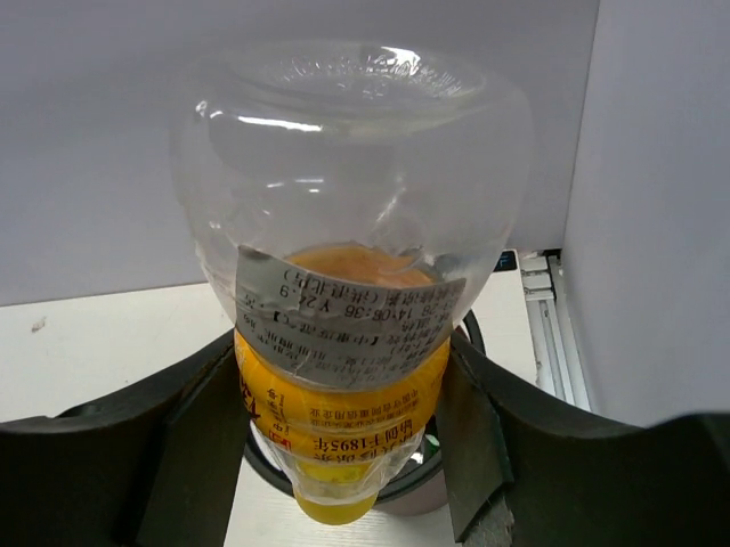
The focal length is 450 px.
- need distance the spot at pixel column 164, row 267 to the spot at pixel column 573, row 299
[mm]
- 608 mm
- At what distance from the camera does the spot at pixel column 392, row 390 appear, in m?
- 0.098 m
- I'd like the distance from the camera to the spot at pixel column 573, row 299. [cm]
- 56.8 cm
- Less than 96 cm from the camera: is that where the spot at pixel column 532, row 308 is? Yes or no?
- yes
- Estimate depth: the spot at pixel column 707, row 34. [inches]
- 8.7 in
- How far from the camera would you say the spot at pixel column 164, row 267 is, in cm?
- 71.6 cm
